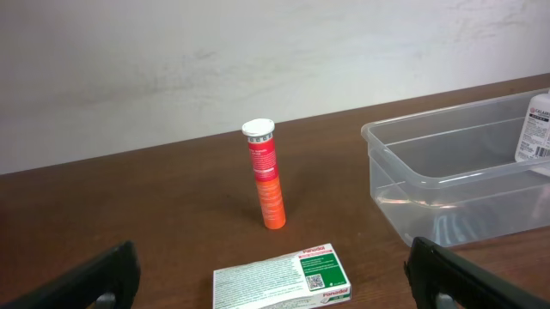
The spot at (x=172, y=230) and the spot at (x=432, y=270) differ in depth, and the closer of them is the spot at (x=432, y=270).
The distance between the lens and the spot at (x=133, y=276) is 9.2 cm.
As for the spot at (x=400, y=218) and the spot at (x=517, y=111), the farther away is the spot at (x=517, y=111).
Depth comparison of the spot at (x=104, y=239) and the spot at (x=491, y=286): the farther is the spot at (x=104, y=239).
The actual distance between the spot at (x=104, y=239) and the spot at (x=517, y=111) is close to 57.7 cm.
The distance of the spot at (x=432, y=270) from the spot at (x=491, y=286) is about 2.0 cm.
